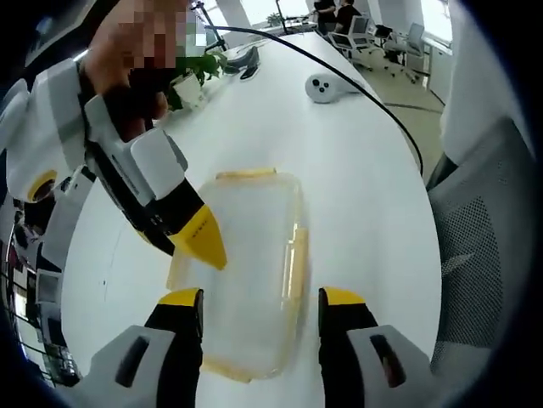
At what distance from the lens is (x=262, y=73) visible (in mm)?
496

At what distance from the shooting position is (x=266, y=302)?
175 millimetres

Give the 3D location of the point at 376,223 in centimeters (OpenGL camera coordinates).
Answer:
(12.6, -2.1, -18.1)

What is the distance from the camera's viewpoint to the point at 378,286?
0.149m

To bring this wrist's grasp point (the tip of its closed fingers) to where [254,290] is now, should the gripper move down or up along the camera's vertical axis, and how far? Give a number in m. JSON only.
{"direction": "down", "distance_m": 0.043}

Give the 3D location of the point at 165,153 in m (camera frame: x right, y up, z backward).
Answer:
(-0.047, 0.024, -0.071)

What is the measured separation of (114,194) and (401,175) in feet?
1.069

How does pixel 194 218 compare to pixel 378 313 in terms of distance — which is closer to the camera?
pixel 194 218

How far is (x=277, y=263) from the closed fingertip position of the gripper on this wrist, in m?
0.072

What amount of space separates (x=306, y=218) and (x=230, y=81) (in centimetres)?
60.5

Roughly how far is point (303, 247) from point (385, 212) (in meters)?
0.110

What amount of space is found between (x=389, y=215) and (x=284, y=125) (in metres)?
0.234

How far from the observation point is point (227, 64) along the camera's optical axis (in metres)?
0.537

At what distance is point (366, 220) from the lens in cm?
18.7

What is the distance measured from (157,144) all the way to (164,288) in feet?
0.769

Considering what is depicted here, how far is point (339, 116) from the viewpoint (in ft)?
0.929

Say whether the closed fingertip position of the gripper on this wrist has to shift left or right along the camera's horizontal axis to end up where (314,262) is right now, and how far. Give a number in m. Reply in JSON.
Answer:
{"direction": "right", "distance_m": 0.053}

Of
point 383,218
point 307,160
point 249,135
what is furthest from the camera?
point 249,135

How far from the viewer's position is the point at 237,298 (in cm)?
18.5

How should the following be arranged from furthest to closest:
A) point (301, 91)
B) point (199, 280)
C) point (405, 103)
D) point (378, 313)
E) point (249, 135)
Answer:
point (405, 103), point (301, 91), point (249, 135), point (199, 280), point (378, 313)

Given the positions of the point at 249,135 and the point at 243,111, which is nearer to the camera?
the point at 249,135

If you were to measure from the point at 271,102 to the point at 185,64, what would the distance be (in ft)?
0.962

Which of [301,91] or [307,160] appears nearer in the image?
[307,160]

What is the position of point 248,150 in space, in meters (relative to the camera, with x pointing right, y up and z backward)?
(-0.033, 0.094, -0.297)

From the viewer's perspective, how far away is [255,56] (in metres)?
0.525

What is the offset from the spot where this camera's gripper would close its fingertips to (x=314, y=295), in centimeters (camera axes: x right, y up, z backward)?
(5.1, -4.2, -4.1)

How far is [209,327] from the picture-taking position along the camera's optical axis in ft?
0.568
